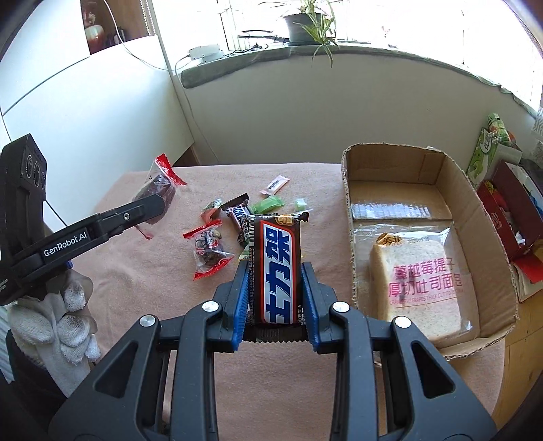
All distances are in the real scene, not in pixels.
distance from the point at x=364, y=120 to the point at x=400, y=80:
8 in
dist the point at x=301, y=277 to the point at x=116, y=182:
24 in
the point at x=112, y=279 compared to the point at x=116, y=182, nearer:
the point at x=112, y=279
